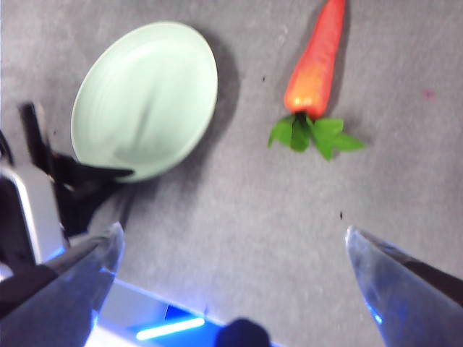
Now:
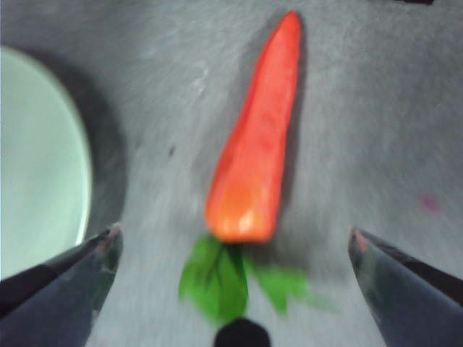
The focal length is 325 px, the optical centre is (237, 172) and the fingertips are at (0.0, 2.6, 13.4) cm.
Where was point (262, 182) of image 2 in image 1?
[318, 78]
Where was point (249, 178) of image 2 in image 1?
[310, 76]
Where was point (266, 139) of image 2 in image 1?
[322, 56]
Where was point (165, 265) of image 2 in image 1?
[258, 142]
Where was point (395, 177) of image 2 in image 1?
[406, 80]
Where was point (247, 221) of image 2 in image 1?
[308, 99]
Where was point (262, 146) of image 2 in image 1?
[320, 59]
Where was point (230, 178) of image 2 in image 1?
[299, 76]
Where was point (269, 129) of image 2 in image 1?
[324, 50]
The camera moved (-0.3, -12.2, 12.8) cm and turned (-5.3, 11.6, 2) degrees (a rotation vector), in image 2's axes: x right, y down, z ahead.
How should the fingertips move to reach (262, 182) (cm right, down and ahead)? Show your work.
Match in image 1: (318, 78)
Lens distortion: small
Corrected for the turn = (318, 78) rotated by (5.3, -11.6, -2) degrees = (248, 46)
Parallax in y = 46 - 182 = -136 px
Pixels from centre = 46 - 172 = -126 px
Depth = (focal length × move down - pixels from centre × move ahead) / parallax = (325 × (-12.2) - (-126) × 12.8) / (-136) = (-3965 - (-1612.8)) / (-136) = -2352.2 / (-136) = 17.3 cm
Right of the camera = (x - centre x) × depth / focal length = (262 - 237) × 17.3 / 325 = 1.3 cm
Down from the camera = (y - centre y) × depth / focal length = (182 - 172) × 17.3 / 325 = 0.5 cm
Offset = (right, down, depth) - fingertips = (1.3, 0.5, 17.3) - (0.0, 2.6, 13.4) = (1.3, -2.1, 3.9) cm
Between the fingers? no
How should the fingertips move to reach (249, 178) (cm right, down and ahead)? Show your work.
Match in image 1: (310, 76)
Lens distortion: small
Corrected for the turn = (310, 76) rotated by (5.3, -11.6, -2) degrees = (240, 44)
Parallax in y = 44 - 178 = -134 px
Pixels from centre = 44 - 172 = -128 px
Depth = (focal length × move down - pixels from centre × move ahead) / parallax = (325 × (-12.2) - (-128) × 12.8) / (-134) = (-3965 - (-1638.4)) / (-134) = -2326.6 / (-134) = 17.4 cm
Right of the camera = (x - centre x) × depth / focal length = (249 - 237) × 17.4 / 325 = 0.6 cm
Down from the camera = (y - centre y) × depth / focal length = (178 - 172) × 17.4 / 325 = 0.3 cm
Offset = (right, down, depth) - fingertips = (0.6, 0.3, 17.4) - (0.0, 2.6, 13.4) = (0.6, -2.3, 4.0) cm
Between the fingers? no
